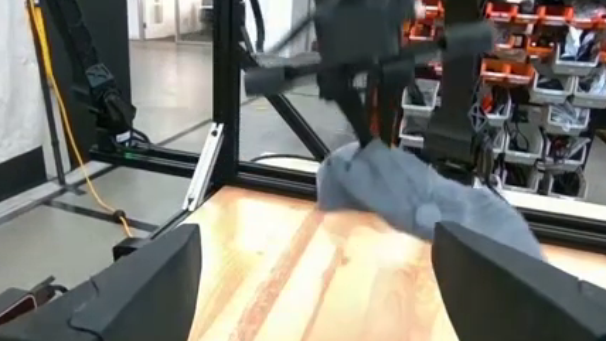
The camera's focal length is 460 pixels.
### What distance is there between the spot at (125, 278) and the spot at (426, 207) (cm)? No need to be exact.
29 centimetres.

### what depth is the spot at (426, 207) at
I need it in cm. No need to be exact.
34 centimetres.

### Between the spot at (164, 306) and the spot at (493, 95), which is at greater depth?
The spot at (493, 95).

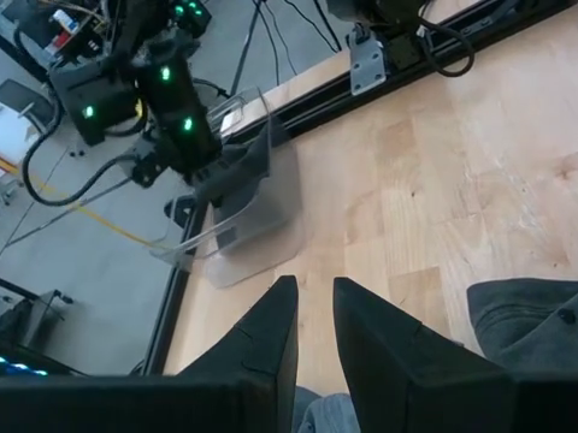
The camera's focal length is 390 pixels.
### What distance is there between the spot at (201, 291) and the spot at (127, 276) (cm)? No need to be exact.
226 centimetres.

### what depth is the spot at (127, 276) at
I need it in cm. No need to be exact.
256 centimetres.

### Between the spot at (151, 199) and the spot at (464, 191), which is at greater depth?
The spot at (151, 199).

